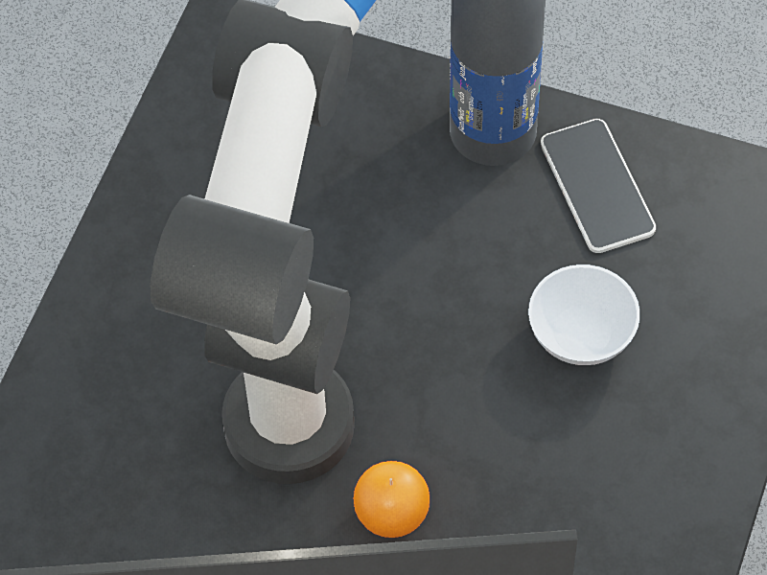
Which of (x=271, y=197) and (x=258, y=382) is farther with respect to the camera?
(x=258, y=382)

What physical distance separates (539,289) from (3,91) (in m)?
1.385

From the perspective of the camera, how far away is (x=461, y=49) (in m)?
2.241

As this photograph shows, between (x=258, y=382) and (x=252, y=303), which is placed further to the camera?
(x=258, y=382)

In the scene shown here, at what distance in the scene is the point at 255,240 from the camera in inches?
71.74

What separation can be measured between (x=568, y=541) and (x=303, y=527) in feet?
1.885

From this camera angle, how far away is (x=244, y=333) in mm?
1852

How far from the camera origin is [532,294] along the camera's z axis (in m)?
2.263

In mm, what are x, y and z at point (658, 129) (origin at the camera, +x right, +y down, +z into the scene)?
(277, -159, 2403)

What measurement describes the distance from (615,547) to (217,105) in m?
0.622

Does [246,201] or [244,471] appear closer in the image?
[246,201]

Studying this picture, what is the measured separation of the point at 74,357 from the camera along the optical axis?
2283 millimetres

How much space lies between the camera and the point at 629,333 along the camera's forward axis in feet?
7.409

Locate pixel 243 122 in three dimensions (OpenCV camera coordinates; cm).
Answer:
(-11.7, -13.8, 199.1)

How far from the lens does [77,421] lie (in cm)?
224.9

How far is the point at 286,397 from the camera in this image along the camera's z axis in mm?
2113

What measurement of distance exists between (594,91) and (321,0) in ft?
4.381
